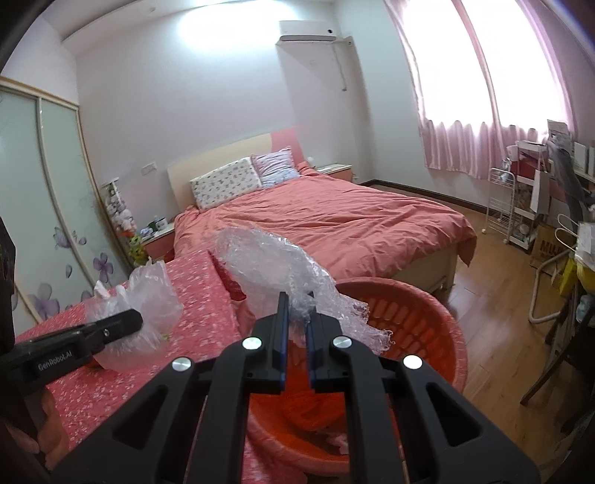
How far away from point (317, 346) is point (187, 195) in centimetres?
246.3

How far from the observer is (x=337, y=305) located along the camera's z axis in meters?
0.12

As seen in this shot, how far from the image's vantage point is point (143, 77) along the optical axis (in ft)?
5.21

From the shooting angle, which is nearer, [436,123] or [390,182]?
[436,123]

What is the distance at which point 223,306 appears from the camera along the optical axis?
1.327ft

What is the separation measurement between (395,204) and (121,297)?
126.1 centimetres

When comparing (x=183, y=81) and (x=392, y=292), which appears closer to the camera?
(x=392, y=292)

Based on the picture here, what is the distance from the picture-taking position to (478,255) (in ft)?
4.21

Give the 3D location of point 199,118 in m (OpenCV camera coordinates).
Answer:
(-1.048, -1.354, 2.045)

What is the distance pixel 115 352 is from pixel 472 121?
8.222 ft

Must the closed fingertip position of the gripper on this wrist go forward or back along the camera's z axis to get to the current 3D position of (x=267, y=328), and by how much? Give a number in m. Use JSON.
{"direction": "back", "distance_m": 0.040}

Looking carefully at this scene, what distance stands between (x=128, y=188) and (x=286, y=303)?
2.69 metres

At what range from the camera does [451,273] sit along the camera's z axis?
1.08 metres

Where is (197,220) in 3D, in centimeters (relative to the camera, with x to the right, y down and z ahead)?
(-87.7, -21.2, 189.2)

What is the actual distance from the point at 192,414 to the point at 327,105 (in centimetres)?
311.8

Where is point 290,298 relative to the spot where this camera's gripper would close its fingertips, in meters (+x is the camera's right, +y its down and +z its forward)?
(-0.004, -0.008, -0.012)

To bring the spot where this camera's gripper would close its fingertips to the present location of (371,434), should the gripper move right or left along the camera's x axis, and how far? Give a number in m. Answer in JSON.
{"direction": "right", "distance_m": 0.018}

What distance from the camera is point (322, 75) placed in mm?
2363

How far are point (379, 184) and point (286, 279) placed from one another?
328.9 cm

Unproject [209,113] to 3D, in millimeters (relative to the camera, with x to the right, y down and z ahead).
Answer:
(-946, -1415, 2069)

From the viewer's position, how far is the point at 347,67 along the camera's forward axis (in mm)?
2412

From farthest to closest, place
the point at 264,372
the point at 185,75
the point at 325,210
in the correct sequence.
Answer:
the point at 185,75
the point at 325,210
the point at 264,372

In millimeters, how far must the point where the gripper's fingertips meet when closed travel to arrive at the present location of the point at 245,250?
47

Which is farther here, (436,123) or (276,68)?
(276,68)

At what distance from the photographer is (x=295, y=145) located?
2.48 meters

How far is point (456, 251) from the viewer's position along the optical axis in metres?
1.04

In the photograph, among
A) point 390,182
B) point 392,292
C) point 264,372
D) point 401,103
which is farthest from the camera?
point 390,182
